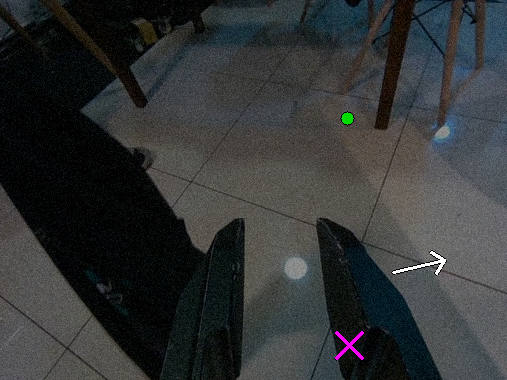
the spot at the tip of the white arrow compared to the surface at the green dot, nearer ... the spot at the tip of the white arrow
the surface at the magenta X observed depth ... 77mm
